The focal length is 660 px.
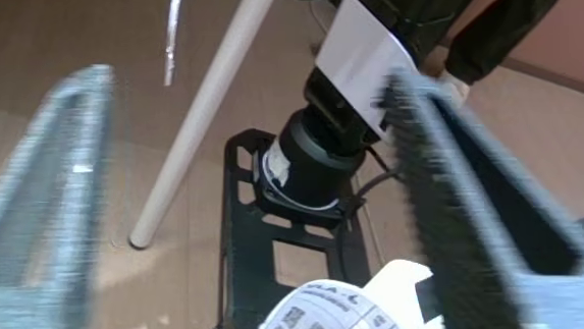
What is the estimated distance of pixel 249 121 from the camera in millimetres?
1695

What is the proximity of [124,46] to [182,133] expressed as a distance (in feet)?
2.095

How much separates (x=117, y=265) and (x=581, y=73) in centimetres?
199.7

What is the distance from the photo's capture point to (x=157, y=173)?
1.394 m

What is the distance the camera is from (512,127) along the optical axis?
2.235 meters

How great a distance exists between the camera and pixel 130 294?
117.3 centimetres

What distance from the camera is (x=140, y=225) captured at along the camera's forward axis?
121.7cm

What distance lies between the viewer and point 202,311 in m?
1.228

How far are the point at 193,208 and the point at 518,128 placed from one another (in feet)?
4.185

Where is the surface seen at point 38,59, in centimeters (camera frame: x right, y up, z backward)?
(-58.1, 23.9, -144.3)

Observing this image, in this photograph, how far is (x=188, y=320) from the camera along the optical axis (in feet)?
3.935

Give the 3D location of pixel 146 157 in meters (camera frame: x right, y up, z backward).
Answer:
(-0.316, 0.016, -1.407)

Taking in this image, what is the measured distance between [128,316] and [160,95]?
0.604m

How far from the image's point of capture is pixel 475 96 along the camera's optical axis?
89.45 inches

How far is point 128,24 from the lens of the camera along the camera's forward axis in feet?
5.520

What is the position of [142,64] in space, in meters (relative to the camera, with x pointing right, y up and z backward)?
(-0.375, 0.249, -1.608)
